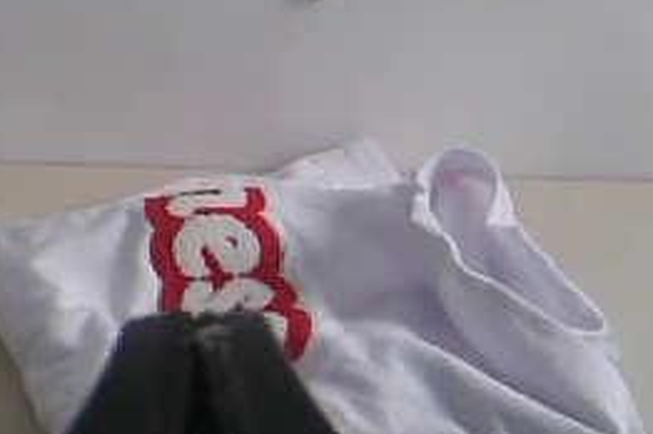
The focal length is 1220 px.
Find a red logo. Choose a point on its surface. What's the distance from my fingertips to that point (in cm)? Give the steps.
Where the fingertips would meet: pixel (196, 403), depth ≈ 12.0 cm
Red logo: pixel (215, 238), depth ≈ 64.3 cm
Ahead = object depth - fingertip depth = 64.3 - 12.0 = 52.3 cm
Right of the fingertips ≈ 1.7 cm
Down from the fingertips ≈ 5.3 cm
Straight-line distance = √(ahead² + right² + down²) = √(52.3² + 1.7² + 5.3²) = 52.6 cm
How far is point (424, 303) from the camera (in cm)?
60.9
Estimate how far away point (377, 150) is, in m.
0.793
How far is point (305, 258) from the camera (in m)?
0.640
